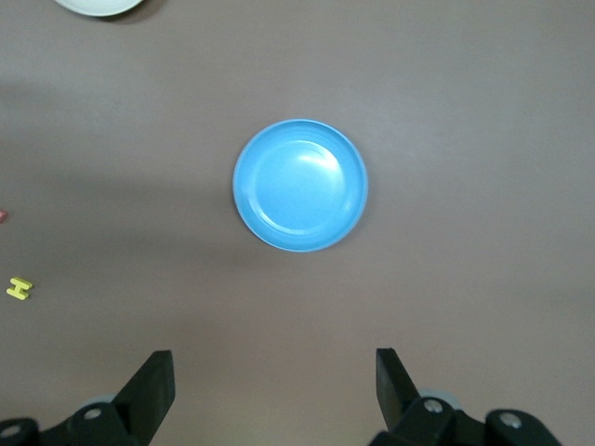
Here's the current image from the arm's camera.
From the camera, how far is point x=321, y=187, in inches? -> Estimated at 21.7 in.
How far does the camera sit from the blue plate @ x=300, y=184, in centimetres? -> It's 55.1 cm away.
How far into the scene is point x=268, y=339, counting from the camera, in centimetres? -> Its depth is about 60.6 cm.
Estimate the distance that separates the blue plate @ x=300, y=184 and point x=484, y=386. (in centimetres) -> Just about 46.8 cm.
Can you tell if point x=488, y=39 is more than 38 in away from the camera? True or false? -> false
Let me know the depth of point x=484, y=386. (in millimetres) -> 611 mm, roughly.
